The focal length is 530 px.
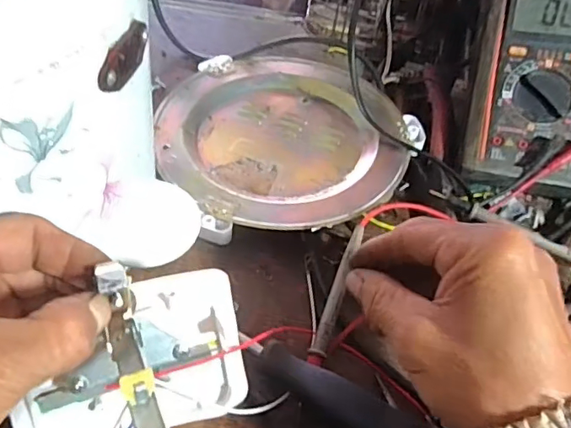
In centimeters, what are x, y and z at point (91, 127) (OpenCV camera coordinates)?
(-9.2, -4.1, 24.5)

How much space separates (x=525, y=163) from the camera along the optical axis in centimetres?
41.5

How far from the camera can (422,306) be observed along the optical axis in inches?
9.46

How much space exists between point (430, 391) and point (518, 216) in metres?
0.260

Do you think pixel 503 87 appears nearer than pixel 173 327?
No

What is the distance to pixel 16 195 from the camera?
228mm

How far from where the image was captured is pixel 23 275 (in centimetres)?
22.6

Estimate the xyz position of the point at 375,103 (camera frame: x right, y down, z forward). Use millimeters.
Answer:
(79, -98, 468)

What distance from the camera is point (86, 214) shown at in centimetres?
27.4

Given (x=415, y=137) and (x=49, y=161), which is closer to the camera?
(x=49, y=161)

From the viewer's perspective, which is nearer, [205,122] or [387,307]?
[387,307]

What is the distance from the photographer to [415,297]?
0.809 feet

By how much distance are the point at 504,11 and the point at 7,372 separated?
431 millimetres

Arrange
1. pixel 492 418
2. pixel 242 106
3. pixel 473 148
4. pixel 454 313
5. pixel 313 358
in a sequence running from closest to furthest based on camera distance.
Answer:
pixel 492 418 → pixel 454 313 → pixel 313 358 → pixel 473 148 → pixel 242 106

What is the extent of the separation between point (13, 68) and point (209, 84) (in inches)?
11.61

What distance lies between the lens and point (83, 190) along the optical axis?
26.3 centimetres

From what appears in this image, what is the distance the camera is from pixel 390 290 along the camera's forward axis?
0.257m

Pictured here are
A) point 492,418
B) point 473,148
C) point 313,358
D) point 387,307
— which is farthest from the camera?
point 473,148

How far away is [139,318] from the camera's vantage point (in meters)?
0.246

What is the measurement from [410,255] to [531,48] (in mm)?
271

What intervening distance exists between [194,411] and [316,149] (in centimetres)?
23.8

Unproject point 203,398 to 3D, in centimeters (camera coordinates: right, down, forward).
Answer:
(-4.4, 9.9, 28.1)

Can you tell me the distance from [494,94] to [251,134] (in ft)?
0.648
